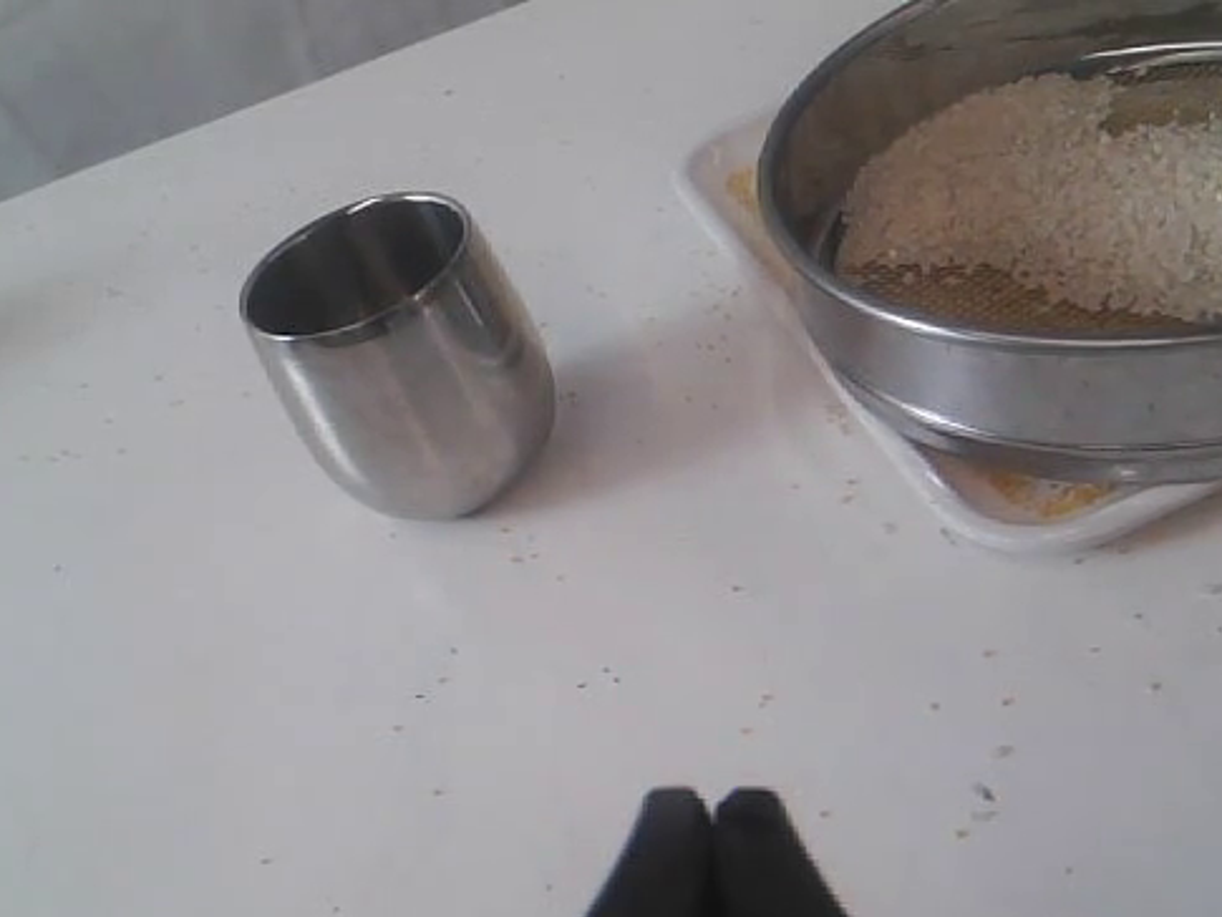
the cup near column 394, row 353 width:
71 millimetres
the cup near column 394, row 353 depth (from camera):
320 millimetres
farther item, the tray near column 1001, row 502 vs the sieve near column 1102, row 381:
the tray
